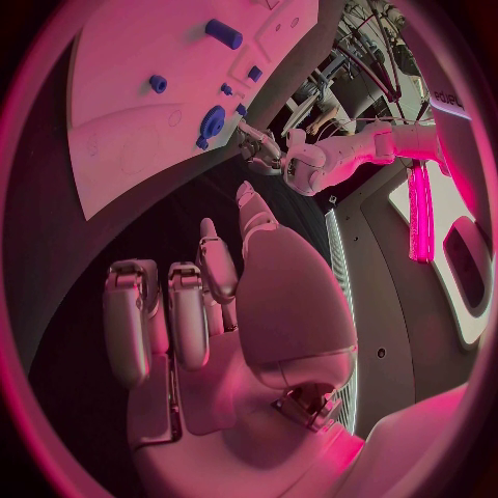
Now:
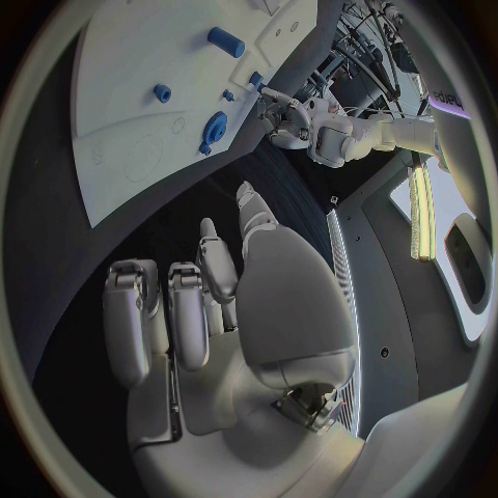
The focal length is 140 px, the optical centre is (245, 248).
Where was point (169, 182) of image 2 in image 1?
[166, 176]
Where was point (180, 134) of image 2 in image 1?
[176, 127]
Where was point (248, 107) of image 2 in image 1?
[247, 102]
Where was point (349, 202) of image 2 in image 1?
[347, 202]
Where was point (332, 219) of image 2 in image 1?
[330, 218]
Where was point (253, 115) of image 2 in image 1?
[252, 111]
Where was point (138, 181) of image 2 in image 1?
[133, 173]
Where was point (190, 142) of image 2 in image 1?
[187, 136]
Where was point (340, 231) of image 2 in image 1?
[338, 231]
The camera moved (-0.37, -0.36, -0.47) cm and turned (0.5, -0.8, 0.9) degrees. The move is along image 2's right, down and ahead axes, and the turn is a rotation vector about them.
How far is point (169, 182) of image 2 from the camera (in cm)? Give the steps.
Match in image 1: (166, 176)
Lens distortion: too large to triangulate
Depth by eye: about 25.9 cm
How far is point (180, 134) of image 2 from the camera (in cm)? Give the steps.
Match in image 1: (176, 127)
Lens distortion: too large to triangulate
Depth by eye: about 17.7 cm
